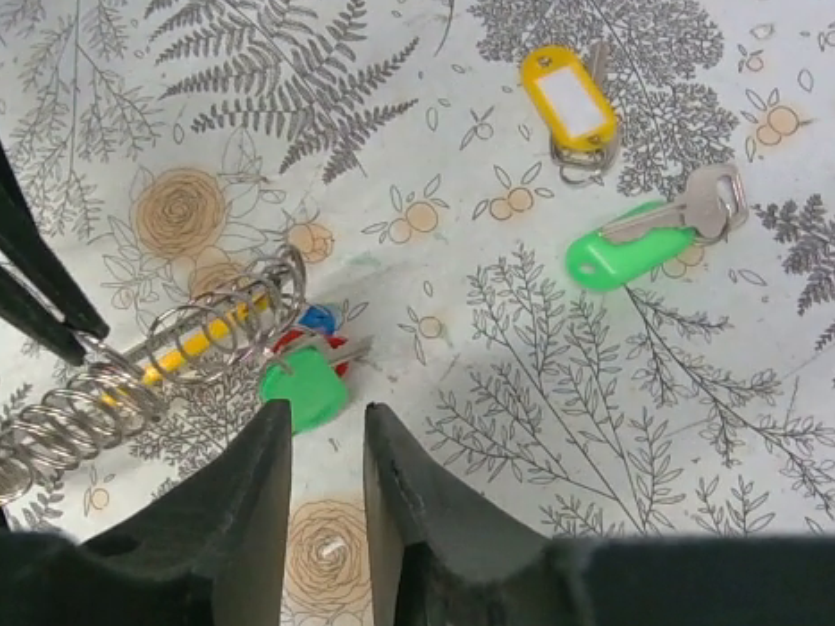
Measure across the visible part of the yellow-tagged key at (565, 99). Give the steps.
Actual size ≈ 2.2 cm
Endpoints: (542, 114), (594, 83)
Apparent size = √((594 − 542)² + (114 − 83)²) = 61 px
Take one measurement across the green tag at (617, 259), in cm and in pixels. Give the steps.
Actual size ≈ 3.5 cm
Endpoints: (565, 261), (671, 258)
Apparent size = √((671 − 565)² + (261 − 258)²) = 106 px
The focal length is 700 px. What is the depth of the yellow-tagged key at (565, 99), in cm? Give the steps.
Distance = focal length × actual size / apparent size = 700 × 2.2 / 61 = 25.2 cm
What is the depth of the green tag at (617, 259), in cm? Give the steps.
Distance = focal length × actual size / apparent size = 700 × 3.5 / 106 = 23.1 cm
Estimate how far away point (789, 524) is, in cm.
21.8
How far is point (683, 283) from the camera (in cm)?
24.0
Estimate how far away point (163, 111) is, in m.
0.30
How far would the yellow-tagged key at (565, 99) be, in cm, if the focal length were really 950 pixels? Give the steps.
Distance = focal length × actual size / apparent size = 950 × 2.2 / 61 = 34.3 cm
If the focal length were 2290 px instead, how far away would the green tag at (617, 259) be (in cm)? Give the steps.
Distance = focal length × actual size / apparent size = 2290 × 3.5 / 106 = 75.6 cm
